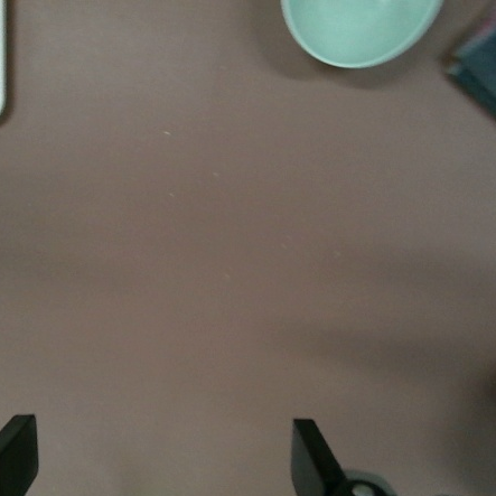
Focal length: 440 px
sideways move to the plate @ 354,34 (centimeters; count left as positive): -15.3
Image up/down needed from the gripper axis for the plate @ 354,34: up
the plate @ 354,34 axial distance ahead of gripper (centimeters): 24.6
